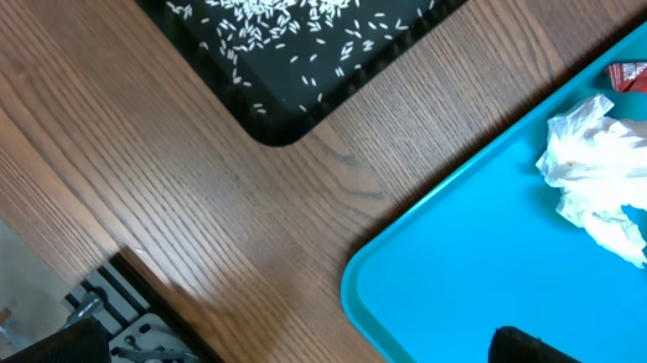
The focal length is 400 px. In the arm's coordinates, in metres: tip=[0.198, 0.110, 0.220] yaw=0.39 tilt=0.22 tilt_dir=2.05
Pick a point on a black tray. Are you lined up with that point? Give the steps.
Black tray: pixel (274, 100)
Going straight down, the gripper lands at: (303, 173)
Error right in the image ≈ -0.023 m
Error up in the image ≈ 0.055 m
Image right, in the arm's axes = (cos(yaw), sin(yaw)) = (cos(0.39), sin(0.39)) = (0.925, 0.380)
Image up, in the arm's axes = (-sin(yaw), cos(yaw)) = (-0.380, 0.925)
Move = error right × image right + error up × image up = -0.023 × (0.925, 0.380) + 0.055 × (-0.380, 0.925) = (-0.042, 0.042) m
Goal = tip + move = (0.198, 0.110) + (-0.042, 0.042) = (0.156, 0.152) m
Length of the move = √((-0.042)² + 0.042²) = 0.059 m
Lined up (within 0.02 m)? 0.059 ≥ 0.02, so no
